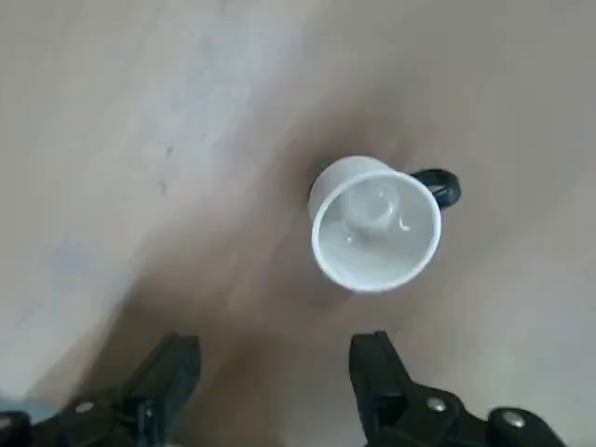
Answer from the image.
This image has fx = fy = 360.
(1) What's the camera depth reading for the surface at column 112, row 330?
Solution: 38.1 cm
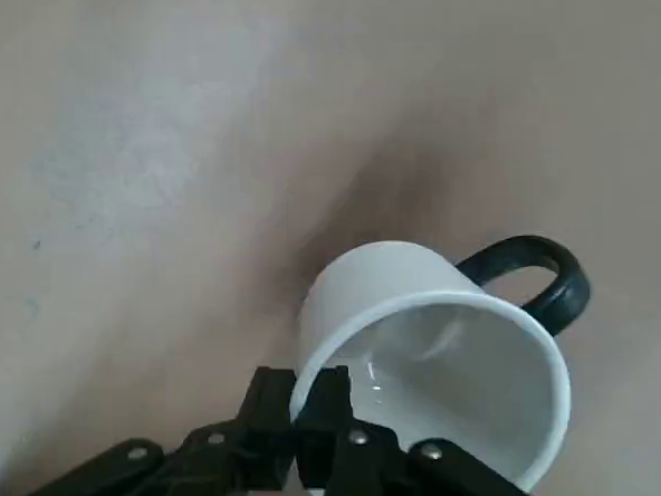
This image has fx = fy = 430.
(2) What's the camera depth reading for the surface at column 632, row 416?
Solution: 27.6 cm
